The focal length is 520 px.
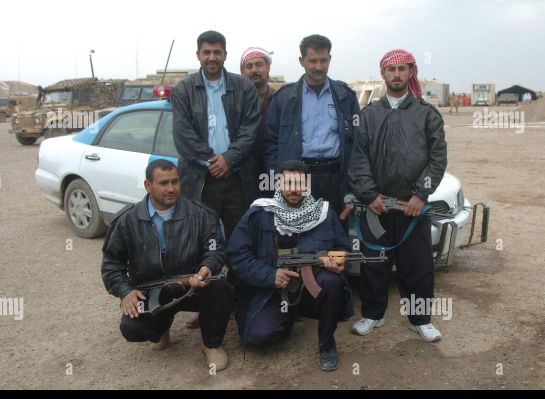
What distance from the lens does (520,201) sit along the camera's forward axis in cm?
727

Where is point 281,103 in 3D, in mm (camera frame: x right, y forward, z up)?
(62, 3674, 674)

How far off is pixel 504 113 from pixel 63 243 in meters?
27.1

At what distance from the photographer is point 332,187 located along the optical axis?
3662 millimetres

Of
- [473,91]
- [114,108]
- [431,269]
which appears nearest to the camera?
[431,269]

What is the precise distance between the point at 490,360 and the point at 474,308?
2.68 feet

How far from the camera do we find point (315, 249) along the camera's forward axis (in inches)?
126

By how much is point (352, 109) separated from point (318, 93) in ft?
0.88

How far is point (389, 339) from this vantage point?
11.1 feet

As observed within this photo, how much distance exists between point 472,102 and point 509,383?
4911 centimetres

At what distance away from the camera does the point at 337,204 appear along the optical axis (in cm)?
373

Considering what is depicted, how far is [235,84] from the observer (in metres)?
3.66

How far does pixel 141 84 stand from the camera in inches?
621

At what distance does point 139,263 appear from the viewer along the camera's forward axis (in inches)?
123

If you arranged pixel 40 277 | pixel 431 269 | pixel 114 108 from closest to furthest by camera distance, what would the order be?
1. pixel 431 269
2. pixel 40 277
3. pixel 114 108

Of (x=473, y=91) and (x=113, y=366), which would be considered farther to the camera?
(x=473, y=91)

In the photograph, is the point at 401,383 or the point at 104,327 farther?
the point at 104,327

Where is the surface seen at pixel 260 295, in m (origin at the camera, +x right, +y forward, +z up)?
(-0.07, 3.26, -0.60)

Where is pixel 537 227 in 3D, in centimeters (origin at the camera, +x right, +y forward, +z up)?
(299, 585, -32)

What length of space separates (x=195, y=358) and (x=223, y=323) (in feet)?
1.05

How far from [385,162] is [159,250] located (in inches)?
59.3

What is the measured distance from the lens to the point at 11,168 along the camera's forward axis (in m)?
12.3

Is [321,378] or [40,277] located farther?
[40,277]
